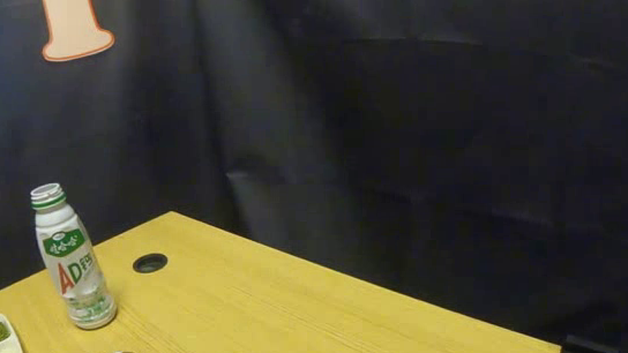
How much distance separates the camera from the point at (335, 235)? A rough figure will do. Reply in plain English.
The scene depth at the point at (335, 235) is 35 inches.

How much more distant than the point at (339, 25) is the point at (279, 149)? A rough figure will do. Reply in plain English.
From the viewpoint, the point at (279, 149) is farther than the point at (339, 25) by approximately 6 inches.

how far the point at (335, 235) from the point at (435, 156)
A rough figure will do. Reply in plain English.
The point at (435, 156) lies at a distance from the point at (335, 235) of about 13 inches.

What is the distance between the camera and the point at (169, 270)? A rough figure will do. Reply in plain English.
In camera coordinates, the point at (169, 270) has a depth of 20 inches.

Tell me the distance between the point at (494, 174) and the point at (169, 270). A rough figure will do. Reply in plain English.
The 3D distance between the point at (494, 174) and the point at (169, 270) comes to 23 inches.

